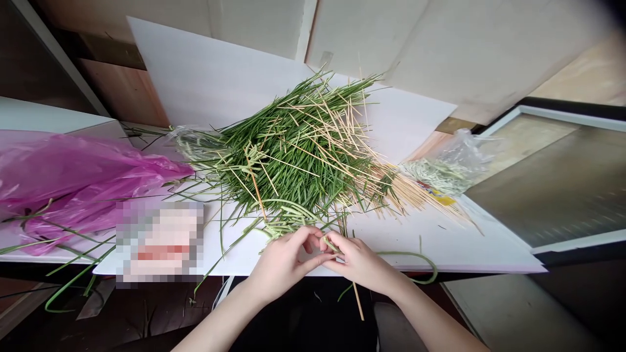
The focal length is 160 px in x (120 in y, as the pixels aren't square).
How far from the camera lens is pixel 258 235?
320 millimetres

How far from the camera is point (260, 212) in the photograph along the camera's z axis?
14.32 inches

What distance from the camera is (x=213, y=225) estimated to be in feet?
1.052

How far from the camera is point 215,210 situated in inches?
13.70

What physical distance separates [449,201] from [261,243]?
664mm

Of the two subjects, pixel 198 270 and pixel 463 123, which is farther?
pixel 463 123

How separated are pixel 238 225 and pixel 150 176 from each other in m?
0.250

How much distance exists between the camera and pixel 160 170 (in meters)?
0.375

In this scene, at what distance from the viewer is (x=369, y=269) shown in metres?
0.218

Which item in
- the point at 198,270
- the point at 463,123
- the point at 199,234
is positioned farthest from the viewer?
the point at 463,123

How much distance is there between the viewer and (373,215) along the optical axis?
451 mm

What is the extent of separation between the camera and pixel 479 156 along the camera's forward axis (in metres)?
0.492

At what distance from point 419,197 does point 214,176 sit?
0.686 meters

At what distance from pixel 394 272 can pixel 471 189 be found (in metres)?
0.747

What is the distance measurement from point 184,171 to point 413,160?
0.946 m

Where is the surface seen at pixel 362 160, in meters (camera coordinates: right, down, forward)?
(0.182, -0.076, 0.505)

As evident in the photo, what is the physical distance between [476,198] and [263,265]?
3.064 feet

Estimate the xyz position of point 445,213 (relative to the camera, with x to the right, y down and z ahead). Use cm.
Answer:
(46.8, 15.7, 52.6)

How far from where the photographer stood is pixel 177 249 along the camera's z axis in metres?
0.301

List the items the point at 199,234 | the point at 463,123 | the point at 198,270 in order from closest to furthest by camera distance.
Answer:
the point at 198,270 → the point at 199,234 → the point at 463,123

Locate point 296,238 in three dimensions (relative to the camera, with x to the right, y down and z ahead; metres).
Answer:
(-0.015, 0.114, 0.221)
